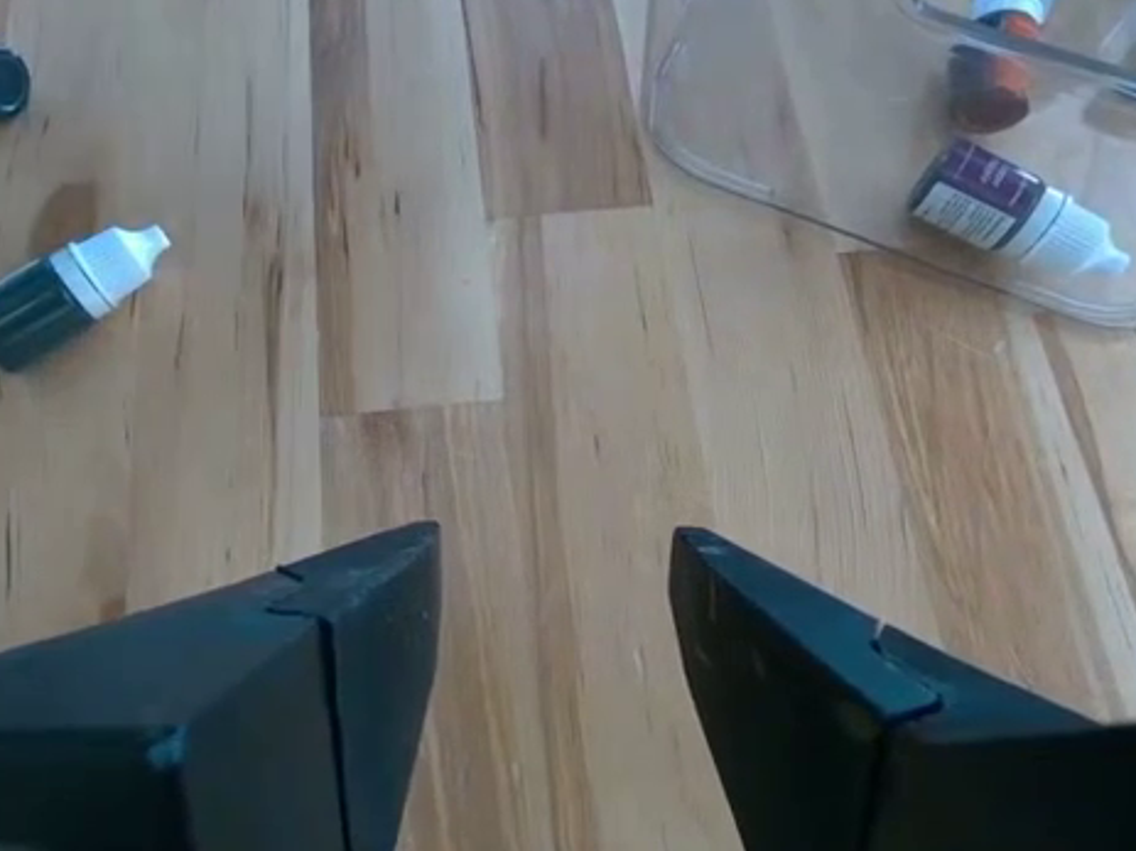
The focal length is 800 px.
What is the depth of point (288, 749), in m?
0.052
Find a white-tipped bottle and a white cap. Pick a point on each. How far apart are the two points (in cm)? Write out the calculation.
White-tipped bottle: at (65, 293), depth ≈ 18.2 cm
White cap: at (1078, 248), depth ≈ 18.6 cm
Difference across the image ≈ 23.7 cm
Depth difference = 18.6 - 18.2 = 0.4 cm
Total distance = sqrt(difference across the image^2 + depth difference^2) = sqrt(23.7^2 + 0.4^2) = 23.7 cm
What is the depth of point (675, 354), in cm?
19.2
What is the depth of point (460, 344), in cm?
19.3
